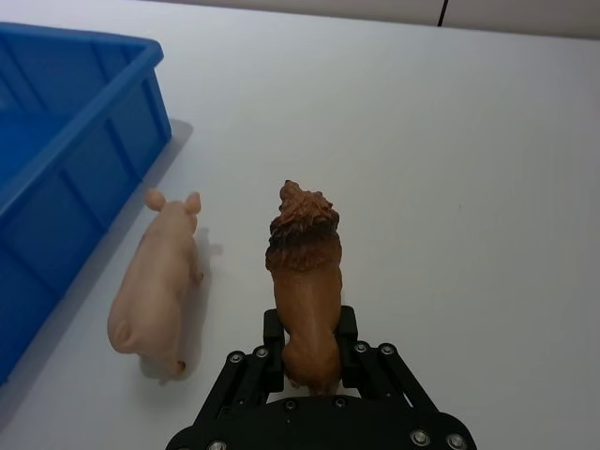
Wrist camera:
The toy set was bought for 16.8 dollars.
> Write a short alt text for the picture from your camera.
A robot gripper at a brown toy animal near a toy pig and a blue bin.
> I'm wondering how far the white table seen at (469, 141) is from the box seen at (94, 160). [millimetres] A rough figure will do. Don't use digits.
Two hundred seventy-two millimetres.
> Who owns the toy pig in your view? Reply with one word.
Unknown
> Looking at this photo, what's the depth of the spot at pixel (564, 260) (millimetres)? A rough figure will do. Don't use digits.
Two hundred twenty-five millimetres.
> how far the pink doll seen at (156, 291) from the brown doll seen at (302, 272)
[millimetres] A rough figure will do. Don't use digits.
Sixty-four millimetres.
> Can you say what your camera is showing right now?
My black gripper is at a brown toy animal with a shaggy mane, with a pink toy pig and a blue plastic bin beside it on a white surface.
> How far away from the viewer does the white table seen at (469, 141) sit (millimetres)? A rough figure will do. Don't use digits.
Two hundred ninety-seven millimetres.
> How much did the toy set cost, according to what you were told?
16.8 dollars
